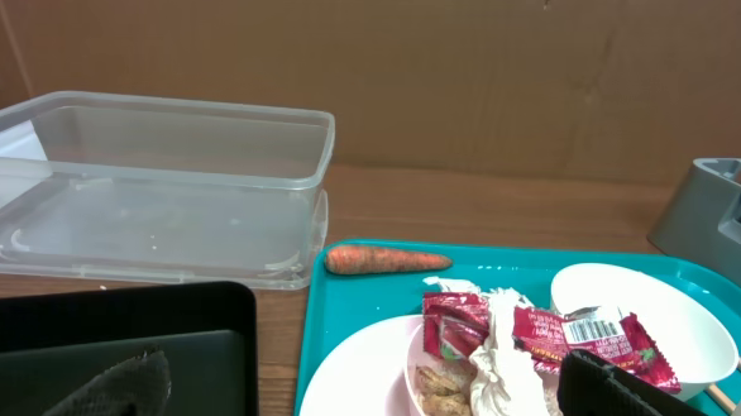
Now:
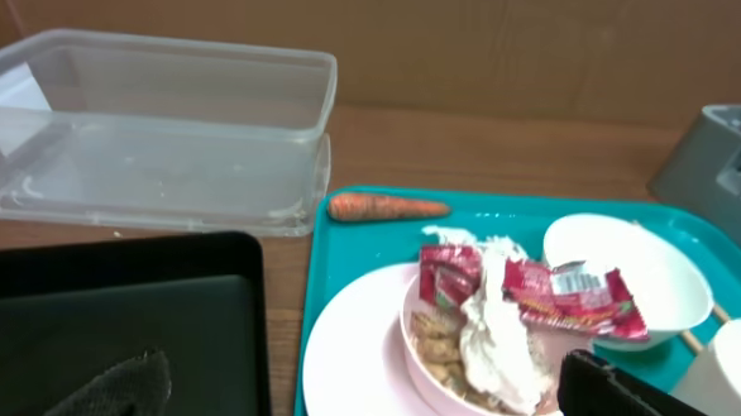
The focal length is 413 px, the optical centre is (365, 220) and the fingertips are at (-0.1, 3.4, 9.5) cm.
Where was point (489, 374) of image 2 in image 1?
out of view
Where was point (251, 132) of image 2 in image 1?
[248, 180]
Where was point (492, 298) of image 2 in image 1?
[503, 346]
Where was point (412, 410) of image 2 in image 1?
out of view
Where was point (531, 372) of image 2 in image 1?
out of view
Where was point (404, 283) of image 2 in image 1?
[406, 335]
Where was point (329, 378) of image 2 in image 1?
out of view
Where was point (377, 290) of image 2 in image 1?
[378, 342]
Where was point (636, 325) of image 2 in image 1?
[663, 373]
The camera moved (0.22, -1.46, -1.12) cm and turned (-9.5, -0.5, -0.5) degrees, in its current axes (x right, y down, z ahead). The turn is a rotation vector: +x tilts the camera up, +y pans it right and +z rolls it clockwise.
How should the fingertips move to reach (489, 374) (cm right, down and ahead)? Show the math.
Same point in image 1: out of view, so can't triangulate
Depth ≈ 23.9 cm
Right of the camera ≈ 7.3 cm
Down from the camera ≈ 9.0 cm
From the fingertips = (right, down, depth) - fingertips = (7.3, 9.0, 23.9) - (-0.1, 3.4, 9.5) = (7.4, 5.6, 14.4) cm
Is that point where the fingertips would close? no
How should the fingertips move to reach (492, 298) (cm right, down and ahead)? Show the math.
Same point in image 1: (503, 346)
Lens distortion: small
With the camera's turn undone = (503, 346) rotated by (9.5, 0.5, 0.5) degrees = (501, 276)
Parallax in y = 276 - 298 = -22 px
Pixels from centre = 276 - 220 = 56 px
Depth = (focal length × move down - pixels from centre × move ahead) / parallax = (413 × (-1.46) - 56 × (-1.12)) / (-22) = (-602.98 - (-62.72)) / (-22) = -540.26 / (-22) = 24.6 cm
Right of the camera = (x - centre x) × depth / focal length = (492 - 365) × 24.6 / 413 = 7.6 cm
Down from the camera = (y - centre y) × depth / focal length = (298 - 220) × 24.6 / 413 = 4.6 cm
From the fingertips = (right, down, depth) - fingertips = (7.6, 4.6, 24.6) - (-0.1, 3.4, 9.5) = (7.7, 1.2, 15.1) cm
Is that point where the fingertips would close? no
